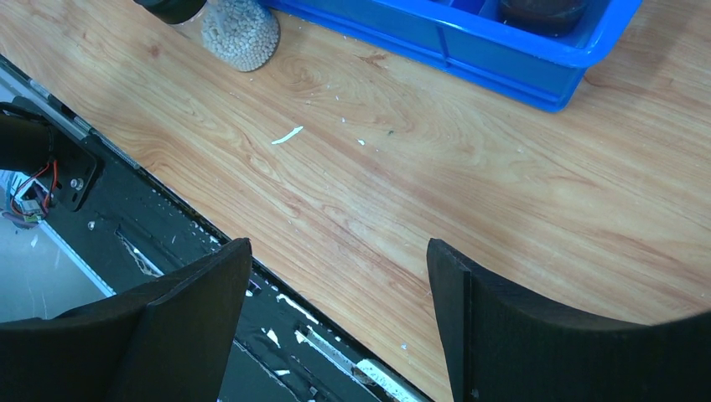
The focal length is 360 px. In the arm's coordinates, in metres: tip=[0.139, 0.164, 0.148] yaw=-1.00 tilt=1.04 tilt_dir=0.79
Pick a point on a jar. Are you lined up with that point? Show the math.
Jar: at (230, 25)
Spot straight below the gripper: (408, 246)
Gap right in the image ≈ -0.131 m
Gap up in the image ≈ 0.181 m
Image right, in the arm's axes = (cos(yaw), sin(yaw)) = (cos(-1.00), sin(-1.00)) = (0.540, -0.841)
Image up, in the arm's axes = (-sin(yaw), cos(yaw)) = (0.841, 0.540)
Move = gap right · image right + gap up · image up = -0.131 · (0.540, -0.841) + 0.181 · (0.841, 0.540) = (0.081, 0.208) m
New position = tip + move = (0.139, 0.164) + (0.081, 0.208) = (0.220, 0.372) m
Distance to move = √(0.081² + 0.208²) = 0.223 m
Lined up (within 0.02 m)? 0.223 ≥ 0.02, so no
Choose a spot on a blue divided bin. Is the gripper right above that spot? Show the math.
Blue divided bin: at (460, 46)
Spot straight below the gripper: (408, 246)
Gap right in the image ≈ 0.048 m
Gap up in the image ≈ 0.125 m
Image right, in the arm's axes = (cos(yaw), sin(yaw)) = (cos(-1.00), sin(-1.00)) = (0.540, -0.841)
Image up, in the arm's axes = (-sin(yaw), cos(yaw)) = (0.841, 0.540)
Move = gap right · image right + gap up · image up = 0.048 · (0.540, -0.841) + 0.125 · (0.841, 0.540) = (0.131, 0.027) m
New position = tip + move = (0.139, 0.164) + (0.131, 0.027) = (0.270, 0.191) m
Distance to move = √(0.131² + 0.027²) = 0.134 m
Lined up (within 0.02 m)? 0.134 ≥ 0.02, so no
